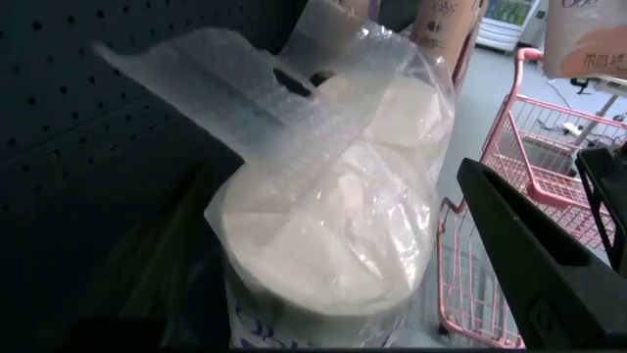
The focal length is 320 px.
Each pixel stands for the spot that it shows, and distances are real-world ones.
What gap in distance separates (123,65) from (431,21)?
377 millimetres

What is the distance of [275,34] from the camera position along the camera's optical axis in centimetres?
51.0

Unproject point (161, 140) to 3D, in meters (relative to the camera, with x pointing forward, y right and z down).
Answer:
(0.366, -0.177, -0.048)

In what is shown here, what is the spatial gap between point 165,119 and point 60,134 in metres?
0.107

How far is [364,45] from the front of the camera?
17.2cm

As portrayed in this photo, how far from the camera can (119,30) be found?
28.8 centimetres

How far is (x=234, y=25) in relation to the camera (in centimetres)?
41.9

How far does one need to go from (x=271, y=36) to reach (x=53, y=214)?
14.83 inches

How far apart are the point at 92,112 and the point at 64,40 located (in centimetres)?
6.1

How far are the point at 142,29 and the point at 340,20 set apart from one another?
235 millimetres

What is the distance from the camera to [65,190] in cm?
29.3

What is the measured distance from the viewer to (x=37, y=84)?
0.799 feet

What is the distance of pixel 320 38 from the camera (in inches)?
6.92

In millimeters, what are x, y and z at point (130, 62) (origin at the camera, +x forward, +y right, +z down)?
(304, -176, -115)

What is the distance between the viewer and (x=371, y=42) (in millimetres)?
174

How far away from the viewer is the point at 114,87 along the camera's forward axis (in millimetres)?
299

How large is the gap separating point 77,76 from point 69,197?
0.353 ft

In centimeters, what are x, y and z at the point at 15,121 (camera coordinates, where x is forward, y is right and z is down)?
(24.1, -22.7, -4.7)
